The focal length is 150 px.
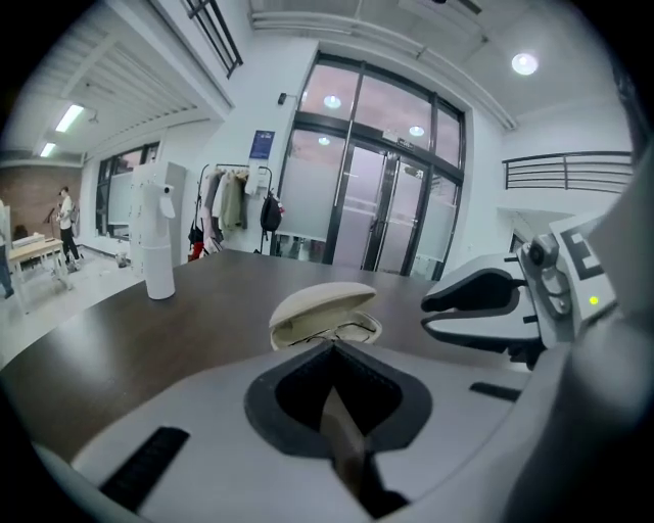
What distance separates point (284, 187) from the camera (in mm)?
2217

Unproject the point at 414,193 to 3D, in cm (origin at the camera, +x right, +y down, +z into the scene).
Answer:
(149.0, -124.8, 240.8)

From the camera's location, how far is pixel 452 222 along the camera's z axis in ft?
8.588

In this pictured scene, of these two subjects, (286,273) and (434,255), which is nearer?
(286,273)

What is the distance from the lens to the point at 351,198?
2351mm

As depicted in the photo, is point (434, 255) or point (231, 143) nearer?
point (231, 143)

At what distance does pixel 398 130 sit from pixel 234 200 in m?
2.862

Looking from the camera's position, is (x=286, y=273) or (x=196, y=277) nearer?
(x=196, y=277)

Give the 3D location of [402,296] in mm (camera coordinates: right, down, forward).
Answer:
(213, 98, 429)

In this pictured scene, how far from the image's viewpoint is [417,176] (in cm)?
232.4

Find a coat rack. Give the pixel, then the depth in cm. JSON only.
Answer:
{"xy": [219, 209], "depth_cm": 150.0}

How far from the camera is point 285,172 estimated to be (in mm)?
2152

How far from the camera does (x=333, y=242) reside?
8.175ft

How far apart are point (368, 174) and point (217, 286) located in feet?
8.627

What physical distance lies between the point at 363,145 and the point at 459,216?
7.470ft

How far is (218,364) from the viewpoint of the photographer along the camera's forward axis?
135mm

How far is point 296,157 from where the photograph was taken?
2.109 meters

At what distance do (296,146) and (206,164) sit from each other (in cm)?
135.3
